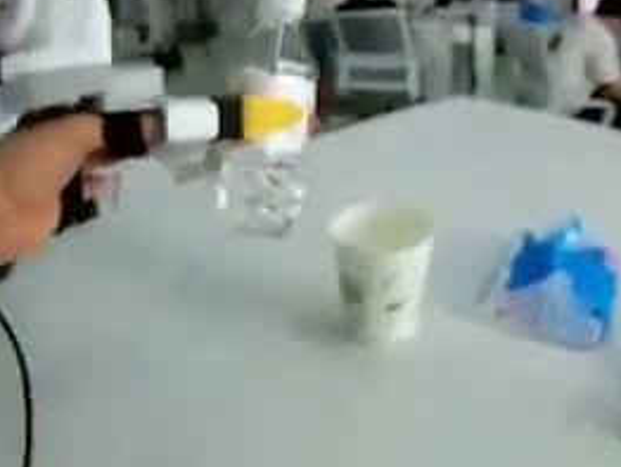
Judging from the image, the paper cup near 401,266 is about 98 millimetres long.
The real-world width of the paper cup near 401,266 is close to 55 millimetres.
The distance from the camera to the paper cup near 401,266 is 308 millimetres.
